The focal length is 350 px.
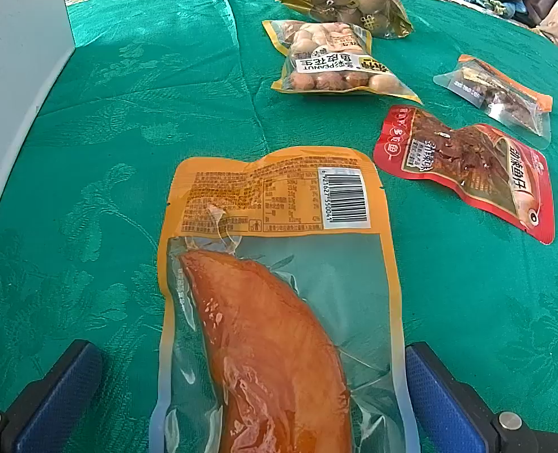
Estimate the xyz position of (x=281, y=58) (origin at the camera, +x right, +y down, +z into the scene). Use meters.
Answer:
(0.004, -0.129, 0.248)

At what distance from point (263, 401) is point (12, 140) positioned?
0.20 m

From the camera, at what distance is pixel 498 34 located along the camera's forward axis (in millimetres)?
417

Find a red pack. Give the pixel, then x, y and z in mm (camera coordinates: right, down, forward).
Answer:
[470, 164], at (109, -36, 175)

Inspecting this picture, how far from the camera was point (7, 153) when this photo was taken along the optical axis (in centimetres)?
15.8

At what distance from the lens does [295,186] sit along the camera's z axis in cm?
15.8

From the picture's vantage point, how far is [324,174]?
0.16 m

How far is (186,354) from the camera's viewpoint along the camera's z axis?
0.11 meters

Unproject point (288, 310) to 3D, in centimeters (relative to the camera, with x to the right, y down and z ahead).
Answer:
(0.3, 2.4, 9.8)

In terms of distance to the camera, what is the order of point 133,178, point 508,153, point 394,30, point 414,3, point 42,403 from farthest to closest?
point 414,3 > point 394,30 > point 508,153 > point 133,178 > point 42,403

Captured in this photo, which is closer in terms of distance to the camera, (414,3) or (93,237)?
(93,237)

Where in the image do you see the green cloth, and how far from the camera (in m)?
[130,93], 0.210 m

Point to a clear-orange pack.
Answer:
(499, 93)

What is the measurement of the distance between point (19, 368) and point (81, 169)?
0.354 feet

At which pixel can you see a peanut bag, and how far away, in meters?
(329, 59), 0.205 meters

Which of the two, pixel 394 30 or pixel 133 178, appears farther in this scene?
pixel 394 30

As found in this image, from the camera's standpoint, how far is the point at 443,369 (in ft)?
0.30

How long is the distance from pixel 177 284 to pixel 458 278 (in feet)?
0.39

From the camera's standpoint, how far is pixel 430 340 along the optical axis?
0.398ft

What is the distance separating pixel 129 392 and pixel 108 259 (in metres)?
0.06

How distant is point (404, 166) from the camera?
6.99 inches
